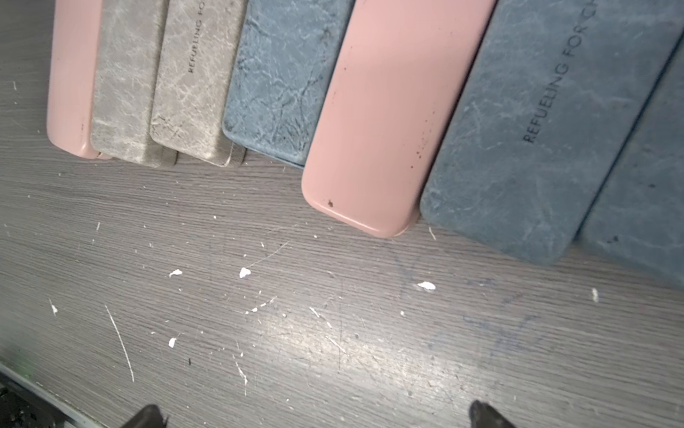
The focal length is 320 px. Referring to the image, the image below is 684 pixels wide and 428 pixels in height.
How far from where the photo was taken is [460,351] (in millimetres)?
187

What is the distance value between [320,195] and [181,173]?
0.155 m

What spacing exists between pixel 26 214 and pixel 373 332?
1.502ft

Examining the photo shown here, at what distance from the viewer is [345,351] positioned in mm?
215

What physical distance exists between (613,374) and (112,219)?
0.405 meters

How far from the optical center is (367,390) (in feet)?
0.686

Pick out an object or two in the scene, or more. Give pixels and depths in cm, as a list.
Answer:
- pink case (396, 102): 17.1 cm
- pale grey case (192, 62): 22.0 cm
- dark blue case (543, 102): 14.4 cm

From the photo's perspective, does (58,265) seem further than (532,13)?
Yes

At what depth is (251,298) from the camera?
0.245 m

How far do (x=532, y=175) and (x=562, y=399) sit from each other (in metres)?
0.114

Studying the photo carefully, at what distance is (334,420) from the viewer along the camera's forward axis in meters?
0.219

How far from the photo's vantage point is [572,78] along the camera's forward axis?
0.140 metres

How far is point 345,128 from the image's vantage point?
7.13 inches

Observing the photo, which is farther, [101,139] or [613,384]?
[101,139]

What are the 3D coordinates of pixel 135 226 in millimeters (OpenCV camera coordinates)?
(-202, 12, 298)

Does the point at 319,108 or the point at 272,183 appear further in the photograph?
the point at 272,183

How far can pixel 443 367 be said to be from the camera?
0.625ft

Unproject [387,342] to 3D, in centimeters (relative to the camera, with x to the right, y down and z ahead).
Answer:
(2.9, 7.9, 20.4)
